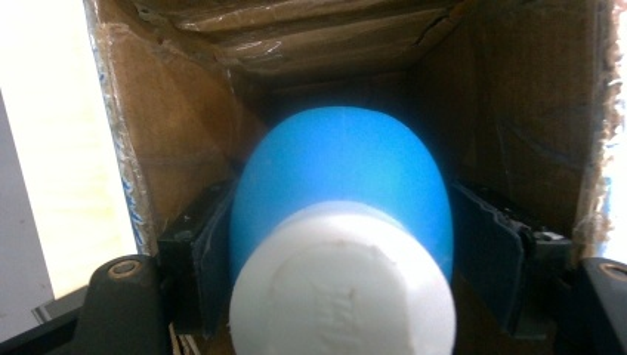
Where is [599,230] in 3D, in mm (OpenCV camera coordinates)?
(61, 11, 68)

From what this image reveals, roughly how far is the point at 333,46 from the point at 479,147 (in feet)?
0.246

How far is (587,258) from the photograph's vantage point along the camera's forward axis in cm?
6.1

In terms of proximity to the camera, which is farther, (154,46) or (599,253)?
(154,46)

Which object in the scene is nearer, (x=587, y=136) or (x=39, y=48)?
(x=587, y=136)

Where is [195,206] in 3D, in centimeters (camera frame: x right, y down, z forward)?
(-2.9, 0.7, 7.8)

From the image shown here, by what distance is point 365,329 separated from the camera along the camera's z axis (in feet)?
0.171

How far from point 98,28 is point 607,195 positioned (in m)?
0.112

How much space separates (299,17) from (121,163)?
0.232 feet

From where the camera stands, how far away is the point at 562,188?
0.074 meters

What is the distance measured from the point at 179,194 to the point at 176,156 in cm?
1.7

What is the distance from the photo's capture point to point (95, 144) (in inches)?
10.09

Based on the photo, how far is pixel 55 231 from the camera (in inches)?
10.74

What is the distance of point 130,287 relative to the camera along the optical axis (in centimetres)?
6.0

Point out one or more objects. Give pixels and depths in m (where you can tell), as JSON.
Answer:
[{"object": "blue bottle", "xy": [340, 167]}, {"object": "white cap", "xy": [340, 292], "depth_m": 0.052}]

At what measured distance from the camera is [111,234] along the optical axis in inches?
10.48

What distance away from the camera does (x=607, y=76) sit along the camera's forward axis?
62 millimetres

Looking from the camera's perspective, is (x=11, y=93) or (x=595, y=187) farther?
(x=11, y=93)
